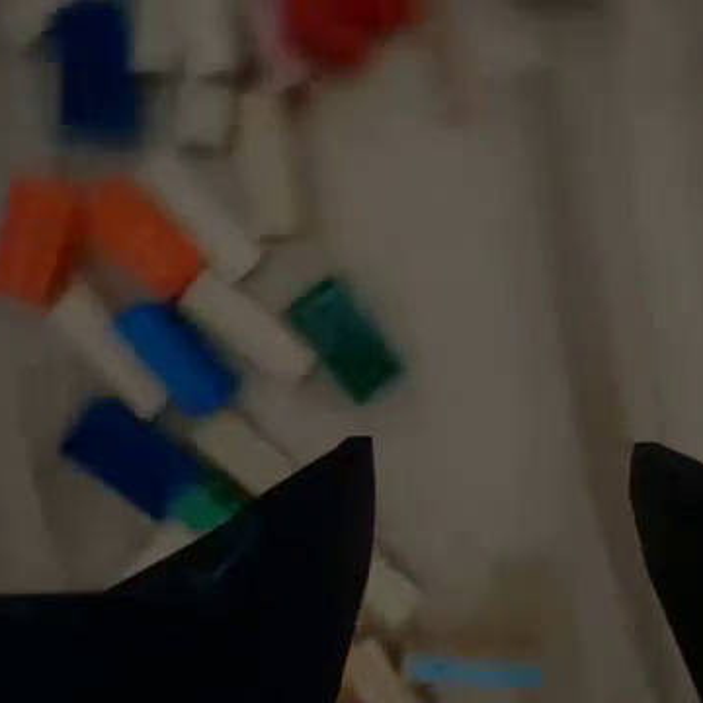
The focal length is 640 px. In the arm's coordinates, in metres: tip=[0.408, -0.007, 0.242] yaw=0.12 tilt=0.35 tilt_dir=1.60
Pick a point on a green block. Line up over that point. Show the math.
Green block: pixel (346, 340)
Going straight down, the gripper lands at: (452, 382)
Error right in the image: about -0.057 m
Error up in the image: about 0.023 m
Image right, in the arm's axes = (cos(yaw), sin(yaw)) = (cos(0.12), sin(0.12)) = (0.993, 0.120)
Image up, in the arm's axes = (-sin(yaw), cos(yaw)) = (-0.120, 0.993)
Move = error right * image right + error up * image up = -0.057 * (0.993, 0.120) + 0.023 * (-0.120, 0.993) = (-0.059, 0.016) m
New position = tip + move = (0.408, -0.007) + (-0.059, 0.016) = (0.349, 0.009) m
Distance to move = sqrt((-0.059)^2 + 0.016^2) = 0.061 m
Lined up before moving (within 0.02 m)? 0.061 >= 0.02, so no
